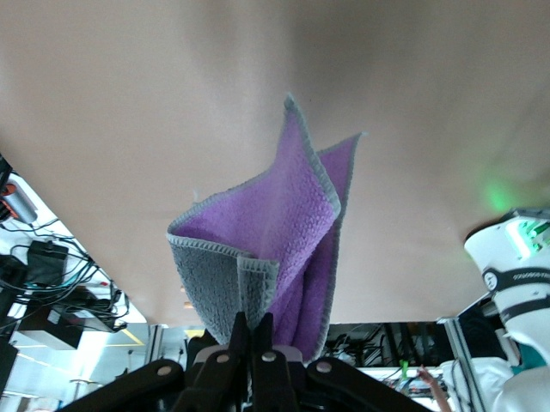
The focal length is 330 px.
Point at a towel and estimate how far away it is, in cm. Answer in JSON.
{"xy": [254, 248], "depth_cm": 16.7}
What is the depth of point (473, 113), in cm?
51.8
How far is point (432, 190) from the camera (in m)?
0.666
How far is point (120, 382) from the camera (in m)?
0.102
